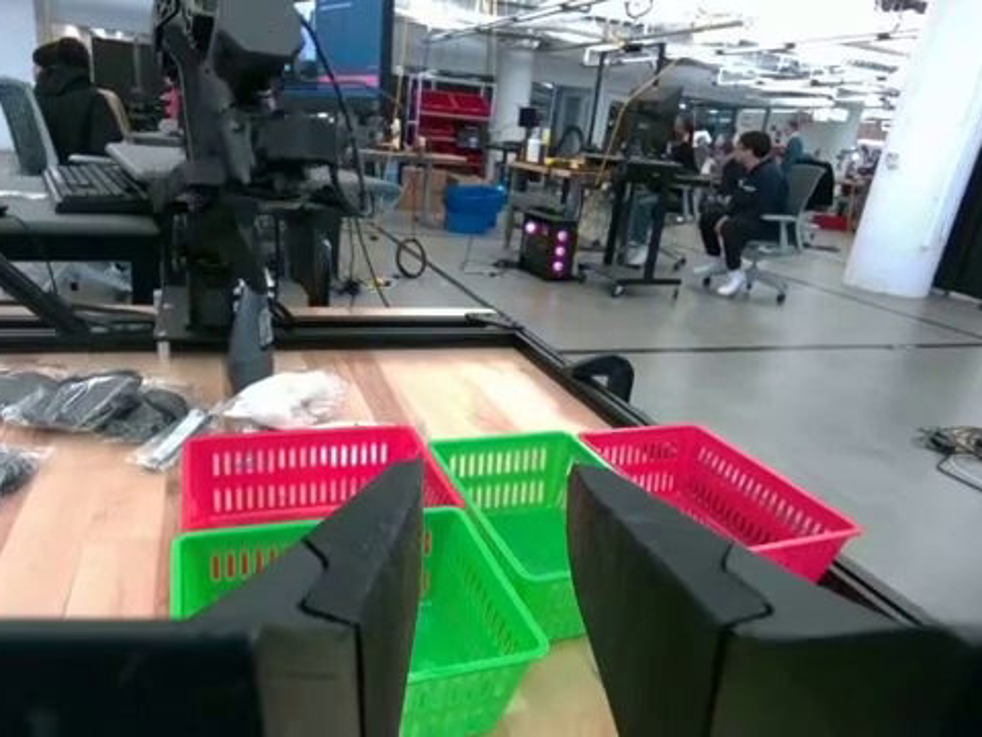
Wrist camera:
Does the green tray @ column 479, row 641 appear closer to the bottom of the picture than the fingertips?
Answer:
yes
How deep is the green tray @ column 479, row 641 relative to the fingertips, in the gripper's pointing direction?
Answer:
approximately 17.3 cm
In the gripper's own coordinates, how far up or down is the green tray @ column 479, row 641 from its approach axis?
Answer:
19.3 cm down
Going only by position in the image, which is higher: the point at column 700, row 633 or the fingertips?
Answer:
the fingertips
